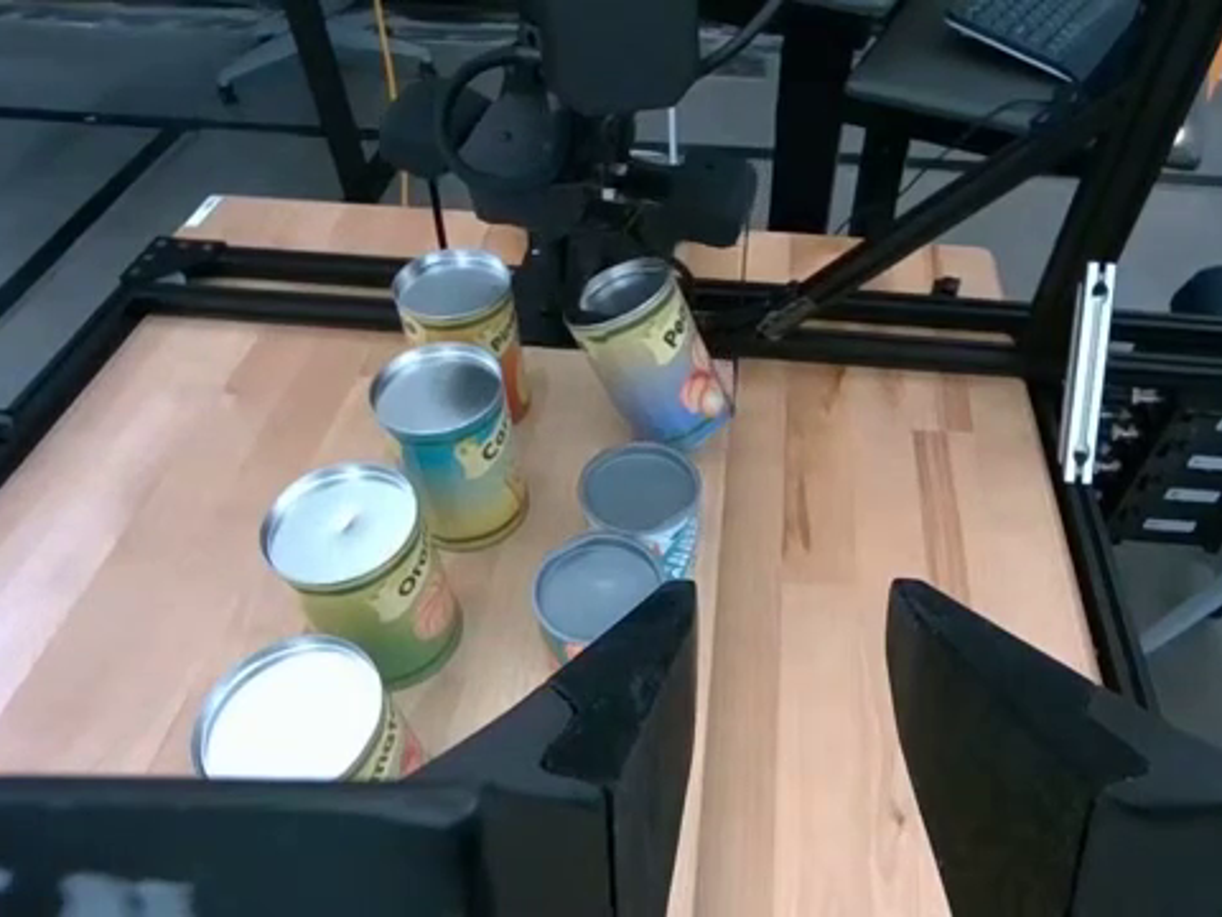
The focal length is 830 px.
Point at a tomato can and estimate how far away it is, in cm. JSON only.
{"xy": [301, 722], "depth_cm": 30.1}
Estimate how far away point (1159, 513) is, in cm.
73.6
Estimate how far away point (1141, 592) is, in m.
1.443
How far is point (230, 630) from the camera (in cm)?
48.0
